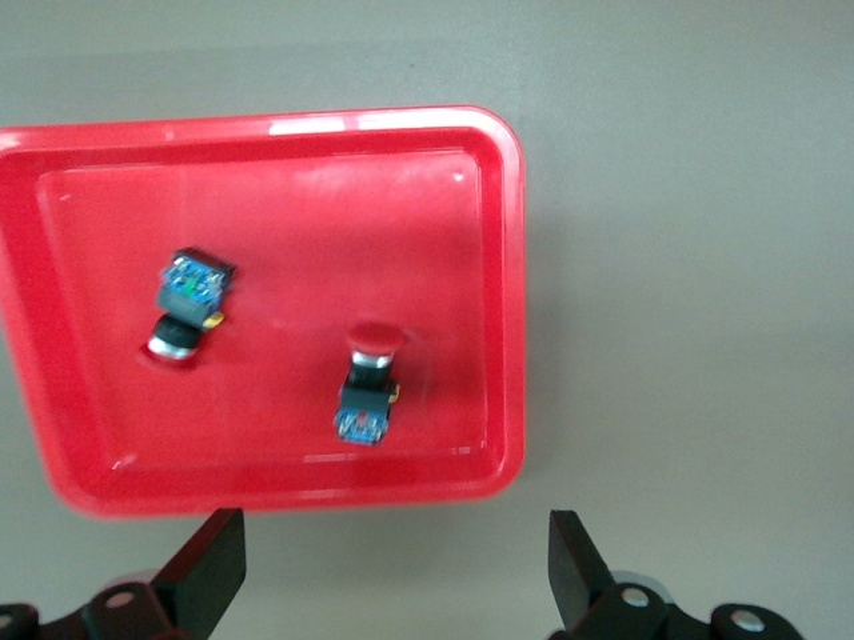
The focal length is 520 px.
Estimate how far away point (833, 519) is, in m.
0.413
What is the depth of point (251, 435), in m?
0.381
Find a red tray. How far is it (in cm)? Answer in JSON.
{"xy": [351, 216], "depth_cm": 33.8}
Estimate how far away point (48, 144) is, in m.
0.292
